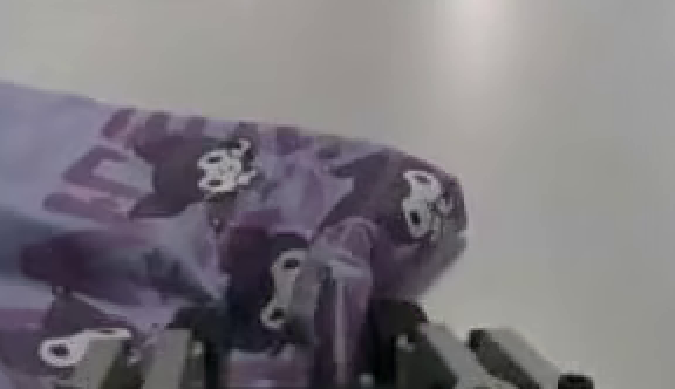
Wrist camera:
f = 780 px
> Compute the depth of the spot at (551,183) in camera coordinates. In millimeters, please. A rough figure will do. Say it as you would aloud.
Two hundred ninety-one millimetres.
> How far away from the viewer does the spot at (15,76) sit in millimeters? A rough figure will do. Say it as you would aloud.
Three hundred ninety-five millimetres.
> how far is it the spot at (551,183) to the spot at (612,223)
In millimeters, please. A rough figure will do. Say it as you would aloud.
Thirty-one millimetres.
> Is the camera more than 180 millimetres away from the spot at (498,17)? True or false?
True.
